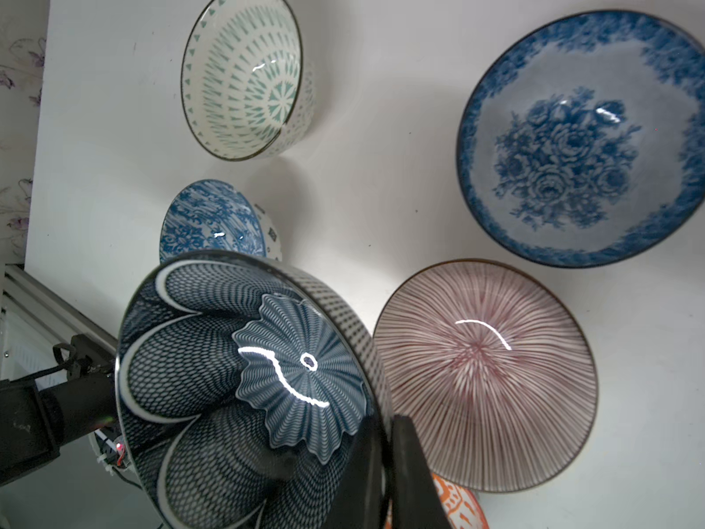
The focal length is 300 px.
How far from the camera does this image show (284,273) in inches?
3.45

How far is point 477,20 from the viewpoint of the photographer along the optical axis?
201 millimetres

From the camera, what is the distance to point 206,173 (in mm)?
327

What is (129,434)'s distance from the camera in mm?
125

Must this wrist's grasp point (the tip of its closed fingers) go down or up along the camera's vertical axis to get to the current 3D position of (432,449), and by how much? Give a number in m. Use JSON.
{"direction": "down", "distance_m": 0.048}

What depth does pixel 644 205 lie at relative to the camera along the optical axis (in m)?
0.143

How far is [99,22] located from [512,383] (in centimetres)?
57.5

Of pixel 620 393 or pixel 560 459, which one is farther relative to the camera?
pixel 620 393

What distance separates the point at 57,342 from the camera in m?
0.475

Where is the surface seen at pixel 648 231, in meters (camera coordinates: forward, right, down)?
(0.132, 0.145, -0.015)

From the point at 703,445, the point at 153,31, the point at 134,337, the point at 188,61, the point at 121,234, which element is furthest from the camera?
the point at 121,234

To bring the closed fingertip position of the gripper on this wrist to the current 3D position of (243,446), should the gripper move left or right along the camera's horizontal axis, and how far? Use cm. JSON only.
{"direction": "left", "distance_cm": 5.9}

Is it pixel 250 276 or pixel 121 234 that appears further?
pixel 121 234

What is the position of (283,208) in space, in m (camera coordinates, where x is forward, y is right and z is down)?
(0.286, -0.063, -0.049)

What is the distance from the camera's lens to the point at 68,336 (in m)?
0.461

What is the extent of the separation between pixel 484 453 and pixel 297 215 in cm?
22.3

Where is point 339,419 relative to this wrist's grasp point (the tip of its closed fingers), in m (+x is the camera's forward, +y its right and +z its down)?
(0.039, -0.015, 0.014)

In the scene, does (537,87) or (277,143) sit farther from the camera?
(277,143)

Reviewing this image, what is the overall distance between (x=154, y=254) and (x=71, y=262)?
0.177 metres

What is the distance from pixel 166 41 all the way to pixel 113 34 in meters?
0.096

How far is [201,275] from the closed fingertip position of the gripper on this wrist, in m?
0.082

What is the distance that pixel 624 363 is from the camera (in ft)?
0.573

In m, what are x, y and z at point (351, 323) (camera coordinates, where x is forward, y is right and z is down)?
(0.086, 0.000, 0.016)

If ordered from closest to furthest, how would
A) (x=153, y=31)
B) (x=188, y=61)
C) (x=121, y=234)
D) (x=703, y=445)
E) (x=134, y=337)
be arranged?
(x=134, y=337)
(x=703, y=445)
(x=188, y=61)
(x=153, y=31)
(x=121, y=234)

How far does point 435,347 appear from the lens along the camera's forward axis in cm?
19.5

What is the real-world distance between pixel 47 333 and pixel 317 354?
0.559 m

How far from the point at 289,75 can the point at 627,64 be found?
24.1cm
